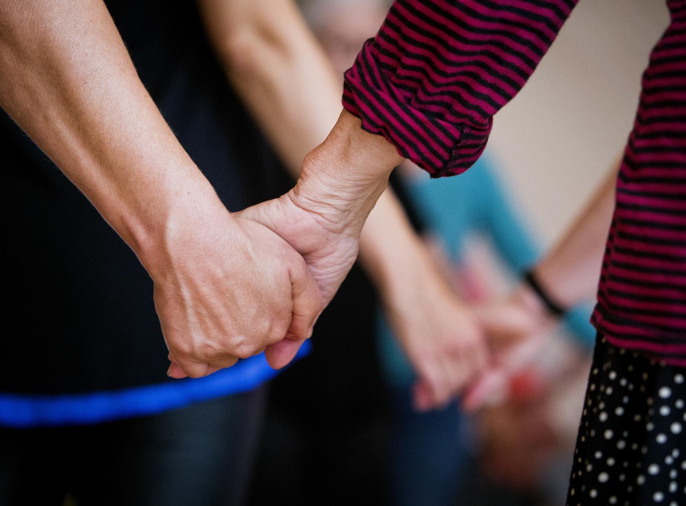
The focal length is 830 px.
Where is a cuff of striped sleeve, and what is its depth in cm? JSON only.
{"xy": [410, 120], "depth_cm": 54.5}
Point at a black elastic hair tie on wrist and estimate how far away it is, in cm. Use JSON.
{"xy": [543, 295], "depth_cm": 89.5}
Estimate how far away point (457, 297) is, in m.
0.901
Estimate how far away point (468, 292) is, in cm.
90.7
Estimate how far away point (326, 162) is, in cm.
62.8
